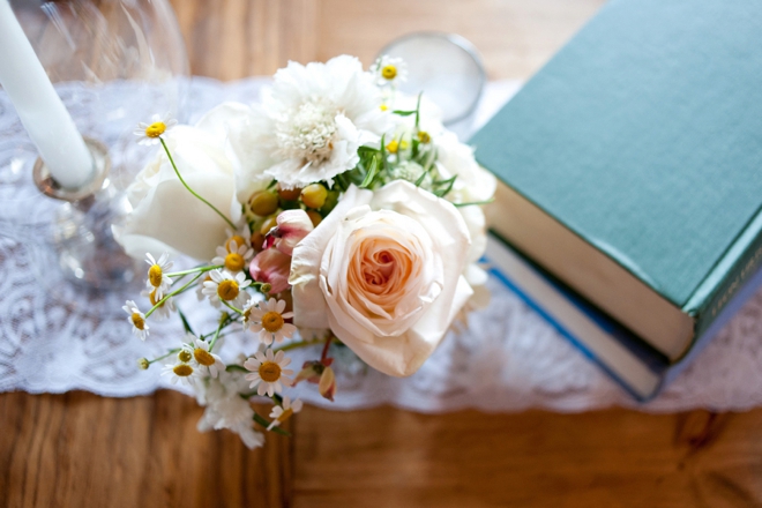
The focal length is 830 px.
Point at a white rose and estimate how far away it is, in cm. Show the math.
Position in the image: (383, 275)
Edges: (353, 349), (420, 189)
Size in the image = sqrt((420 - 353)^2 + (349 - 189)^2) = 173 px
Real size: about 7.7 cm
Depth = focal length * real size / size in the image = 830 * 7.7 / 173 = 36.9 cm
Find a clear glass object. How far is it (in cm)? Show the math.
Position in the image: (442, 74)
Edges: (408, 35), (473, 111)
Size in the image = sqrt((473 - 408)^2 + (111 - 35)^2) = 100 px
Real size: about 7.1 cm
Depth = focal length * real size / size in the image = 830 * 7.1 / 100 = 58.9 cm
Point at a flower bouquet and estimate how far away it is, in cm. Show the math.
Position in the image: (306, 236)
Edges: (140, 360), (448, 132)
Size in the image = sqrt((448 - 140)^2 + (360 - 132)^2) = 383 px
Real size: about 18.0 cm
Depth = focal length * real size / size in the image = 830 * 18.0 / 383 = 39.0 cm
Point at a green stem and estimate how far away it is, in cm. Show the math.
Position in the image: (191, 189)
Edges: (159, 136), (233, 230)
Size in the image = sqrt((233 - 159)^2 + (230 - 136)^2) = 120 px
Real size: about 5.9 cm
Depth = focal length * real size / size in the image = 830 * 5.9 / 120 = 40.8 cm
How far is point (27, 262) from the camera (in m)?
0.523
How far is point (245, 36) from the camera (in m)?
0.604
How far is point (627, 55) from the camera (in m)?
0.511
